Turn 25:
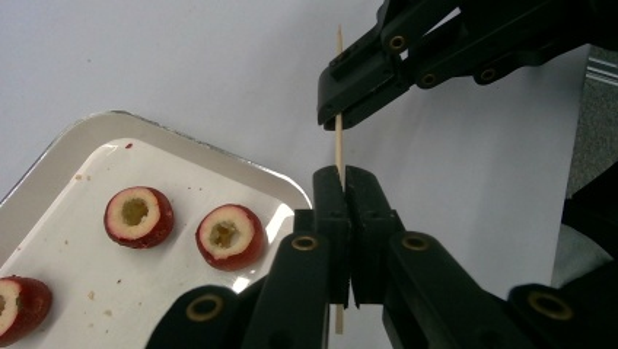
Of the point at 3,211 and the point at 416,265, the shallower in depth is the point at 416,265.
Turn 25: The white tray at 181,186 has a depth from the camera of 17.4 cm.
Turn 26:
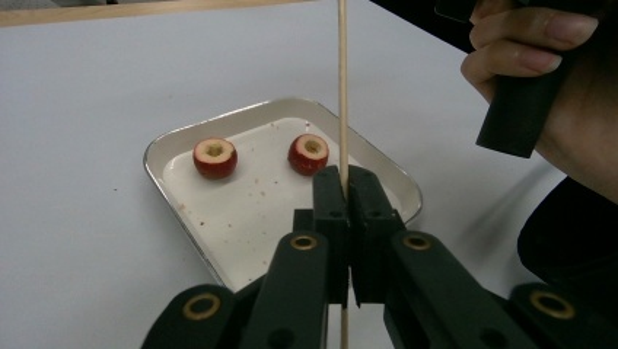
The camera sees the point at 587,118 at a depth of 14.2 cm.
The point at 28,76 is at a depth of 26.9 cm.
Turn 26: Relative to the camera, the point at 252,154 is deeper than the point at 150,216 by 4.8 cm.
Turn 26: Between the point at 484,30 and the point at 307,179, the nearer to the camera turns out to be the point at 484,30.
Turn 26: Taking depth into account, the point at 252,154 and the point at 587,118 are 19.7 cm apart.
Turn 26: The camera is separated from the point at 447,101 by 36.2 cm.
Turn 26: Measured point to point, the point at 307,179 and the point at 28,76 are 25.7 cm apart.
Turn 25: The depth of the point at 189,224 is 16.6 cm.
